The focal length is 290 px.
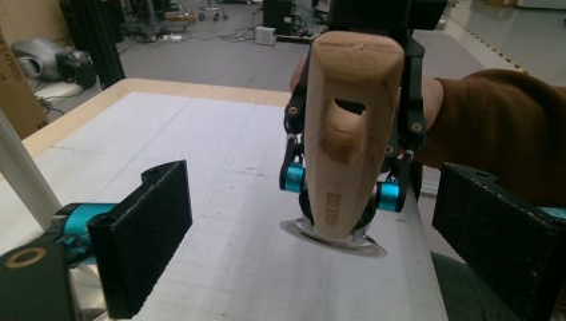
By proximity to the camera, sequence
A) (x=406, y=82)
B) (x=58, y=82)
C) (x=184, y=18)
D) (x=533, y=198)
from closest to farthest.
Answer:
(x=406, y=82) → (x=533, y=198) → (x=58, y=82) → (x=184, y=18)

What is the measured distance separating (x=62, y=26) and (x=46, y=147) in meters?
2.89

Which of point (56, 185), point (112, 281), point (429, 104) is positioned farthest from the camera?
point (56, 185)

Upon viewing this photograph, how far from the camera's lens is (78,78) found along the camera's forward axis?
194.2 cm

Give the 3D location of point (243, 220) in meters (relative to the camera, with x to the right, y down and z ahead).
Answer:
(-0.044, 0.065, 0.318)

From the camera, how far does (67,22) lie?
254.3 cm

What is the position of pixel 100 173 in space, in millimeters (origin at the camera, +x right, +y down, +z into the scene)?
(-235, 16, 371)

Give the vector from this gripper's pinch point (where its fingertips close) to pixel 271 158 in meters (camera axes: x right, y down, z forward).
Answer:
(-0.026, -0.010, 0.294)

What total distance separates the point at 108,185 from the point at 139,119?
16.1 cm

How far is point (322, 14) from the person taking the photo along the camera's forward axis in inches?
137.49

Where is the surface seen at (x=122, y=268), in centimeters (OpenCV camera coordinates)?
(-3.5, 2.4, 6.3)

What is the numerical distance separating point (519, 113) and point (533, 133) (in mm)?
21

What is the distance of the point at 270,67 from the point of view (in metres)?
2.37

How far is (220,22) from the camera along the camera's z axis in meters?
3.54

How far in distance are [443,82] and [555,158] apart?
114 mm

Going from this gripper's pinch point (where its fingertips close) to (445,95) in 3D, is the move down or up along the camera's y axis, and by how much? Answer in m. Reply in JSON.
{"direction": "up", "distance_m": 0.063}

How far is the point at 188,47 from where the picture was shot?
2736 mm

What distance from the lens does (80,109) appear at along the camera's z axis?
0.53 metres

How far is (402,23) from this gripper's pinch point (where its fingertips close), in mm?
104

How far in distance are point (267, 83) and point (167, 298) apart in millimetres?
1984

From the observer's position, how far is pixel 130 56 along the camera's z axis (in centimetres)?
249.5

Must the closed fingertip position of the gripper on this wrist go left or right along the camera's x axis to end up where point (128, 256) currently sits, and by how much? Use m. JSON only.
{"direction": "left", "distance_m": 0.044}

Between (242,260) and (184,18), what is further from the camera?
(184,18)

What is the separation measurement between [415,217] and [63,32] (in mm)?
3292

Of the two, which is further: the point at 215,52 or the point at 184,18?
the point at 184,18

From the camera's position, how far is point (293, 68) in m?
2.37

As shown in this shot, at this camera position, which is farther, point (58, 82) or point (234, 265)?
point (58, 82)
